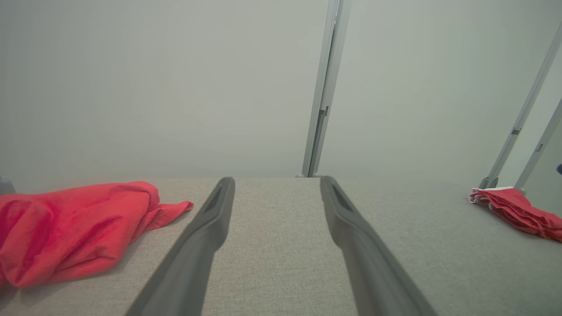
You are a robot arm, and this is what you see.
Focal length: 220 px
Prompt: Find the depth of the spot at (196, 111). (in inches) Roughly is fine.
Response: 27 in.

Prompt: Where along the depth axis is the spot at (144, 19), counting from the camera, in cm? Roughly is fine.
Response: 55 cm.

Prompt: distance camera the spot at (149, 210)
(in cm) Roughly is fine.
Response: 30 cm.

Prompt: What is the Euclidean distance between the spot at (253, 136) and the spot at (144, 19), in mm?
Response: 440 mm.

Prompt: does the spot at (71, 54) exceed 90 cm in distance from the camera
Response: No.

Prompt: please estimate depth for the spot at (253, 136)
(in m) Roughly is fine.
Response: 0.74 m.

